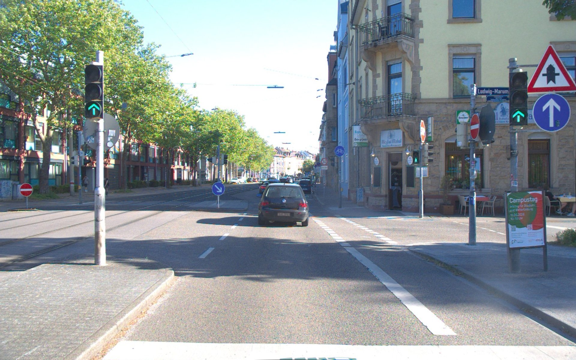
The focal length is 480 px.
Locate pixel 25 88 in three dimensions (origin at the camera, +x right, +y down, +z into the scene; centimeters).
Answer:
(-2016, -637, 3649)

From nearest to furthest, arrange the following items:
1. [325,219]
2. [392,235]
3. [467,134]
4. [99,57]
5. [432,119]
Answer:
[99,57]
[467,134]
[392,235]
[325,219]
[432,119]

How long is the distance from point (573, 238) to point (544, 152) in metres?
11.9

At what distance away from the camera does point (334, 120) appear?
5407 centimetres

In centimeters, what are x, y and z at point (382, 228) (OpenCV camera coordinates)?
(298, 162, 1614)

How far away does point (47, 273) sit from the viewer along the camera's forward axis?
7.03 m

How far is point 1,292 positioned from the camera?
585cm

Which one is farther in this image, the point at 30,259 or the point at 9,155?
the point at 9,155

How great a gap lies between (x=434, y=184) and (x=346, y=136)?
18340 millimetres

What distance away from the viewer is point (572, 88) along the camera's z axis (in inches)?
306

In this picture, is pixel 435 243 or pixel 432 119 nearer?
pixel 435 243

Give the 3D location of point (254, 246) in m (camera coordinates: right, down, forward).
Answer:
(-0.90, 1.55, 11.40)

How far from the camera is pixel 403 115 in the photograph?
23212 mm

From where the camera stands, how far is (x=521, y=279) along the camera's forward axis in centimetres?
729

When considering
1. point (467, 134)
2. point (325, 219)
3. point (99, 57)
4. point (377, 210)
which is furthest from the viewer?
point (377, 210)

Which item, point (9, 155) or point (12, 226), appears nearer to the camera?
point (12, 226)

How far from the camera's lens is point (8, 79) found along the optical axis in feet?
116

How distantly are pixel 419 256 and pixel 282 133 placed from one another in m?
60.4

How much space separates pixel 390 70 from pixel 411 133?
144 inches

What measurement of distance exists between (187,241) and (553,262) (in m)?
7.91

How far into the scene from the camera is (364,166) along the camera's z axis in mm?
28724

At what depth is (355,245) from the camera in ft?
38.6

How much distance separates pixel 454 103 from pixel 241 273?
57.9 feet
